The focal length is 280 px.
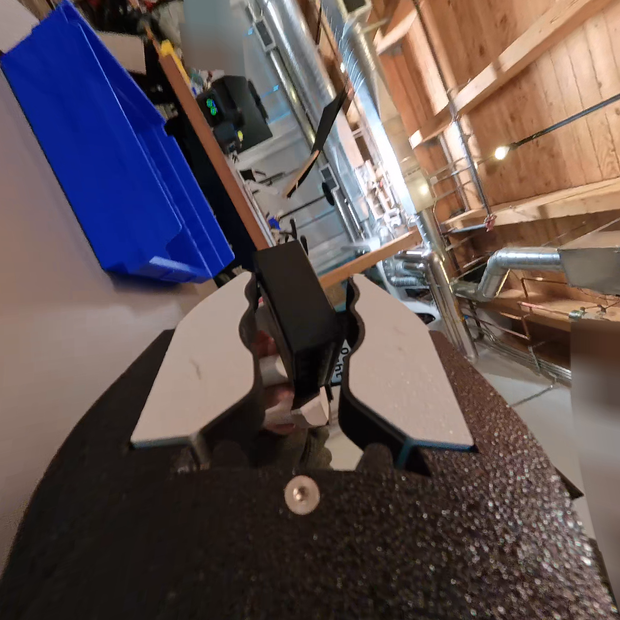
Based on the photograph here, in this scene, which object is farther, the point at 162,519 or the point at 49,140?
the point at 49,140

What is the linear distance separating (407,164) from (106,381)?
13.088 ft

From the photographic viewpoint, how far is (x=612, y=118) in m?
2.065

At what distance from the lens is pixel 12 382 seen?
175 millimetres

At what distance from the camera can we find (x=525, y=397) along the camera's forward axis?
3.189m

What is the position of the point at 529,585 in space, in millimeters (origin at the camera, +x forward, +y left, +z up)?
(42, -31, -38)

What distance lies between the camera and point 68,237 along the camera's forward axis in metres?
0.279

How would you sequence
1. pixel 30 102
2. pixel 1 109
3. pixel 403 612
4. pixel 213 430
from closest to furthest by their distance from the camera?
pixel 403 612 → pixel 213 430 → pixel 1 109 → pixel 30 102

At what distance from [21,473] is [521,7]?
147.60 inches

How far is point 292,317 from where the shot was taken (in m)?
0.124

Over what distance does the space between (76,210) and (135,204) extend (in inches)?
2.83

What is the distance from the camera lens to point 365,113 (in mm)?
3484

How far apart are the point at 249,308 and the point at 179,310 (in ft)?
1.258

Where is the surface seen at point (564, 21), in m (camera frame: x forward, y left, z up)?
(1.739, -1.579, 1.797)

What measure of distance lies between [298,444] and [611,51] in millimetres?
3197

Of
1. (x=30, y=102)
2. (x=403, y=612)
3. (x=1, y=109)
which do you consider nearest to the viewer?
(x=403, y=612)

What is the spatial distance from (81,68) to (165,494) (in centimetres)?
43.3

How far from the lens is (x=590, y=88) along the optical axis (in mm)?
2097

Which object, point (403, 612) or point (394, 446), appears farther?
point (394, 446)

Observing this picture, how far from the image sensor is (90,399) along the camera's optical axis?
0.221 metres

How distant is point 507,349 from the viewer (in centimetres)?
379.5

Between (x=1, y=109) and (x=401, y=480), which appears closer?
(x=401, y=480)

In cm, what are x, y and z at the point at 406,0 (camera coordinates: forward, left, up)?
(282.6, -98.9, 317.8)
